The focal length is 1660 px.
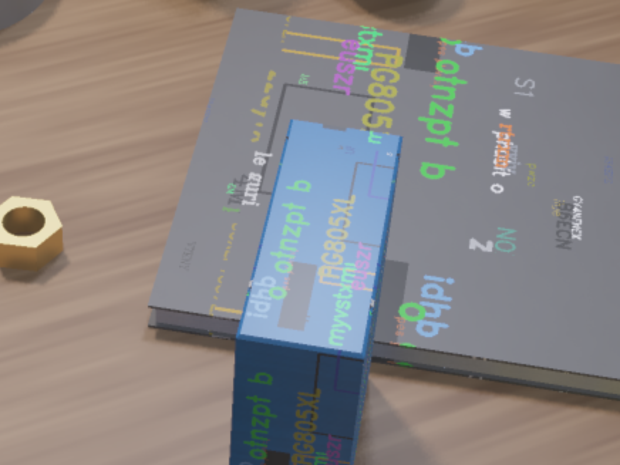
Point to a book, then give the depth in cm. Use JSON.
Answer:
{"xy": [532, 209], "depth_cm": 49.7}

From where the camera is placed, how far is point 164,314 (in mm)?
463

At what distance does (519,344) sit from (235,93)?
0.130 m

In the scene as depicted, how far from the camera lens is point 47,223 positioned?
47.7 centimetres

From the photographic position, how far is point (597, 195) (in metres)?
0.503

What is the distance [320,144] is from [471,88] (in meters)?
0.155

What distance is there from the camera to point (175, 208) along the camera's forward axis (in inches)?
19.67

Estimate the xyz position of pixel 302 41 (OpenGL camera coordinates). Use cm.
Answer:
(-0.3, 6.3, -54.6)

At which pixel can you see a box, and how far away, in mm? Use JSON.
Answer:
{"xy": [307, 353], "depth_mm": 346}

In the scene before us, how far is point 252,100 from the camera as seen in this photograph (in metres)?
0.524

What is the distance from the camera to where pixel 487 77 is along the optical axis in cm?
54.0

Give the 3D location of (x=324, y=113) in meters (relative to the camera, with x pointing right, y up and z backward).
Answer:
(0.005, 0.038, -0.522)

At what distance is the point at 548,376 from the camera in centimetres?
45.7

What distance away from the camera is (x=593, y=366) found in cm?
45.4
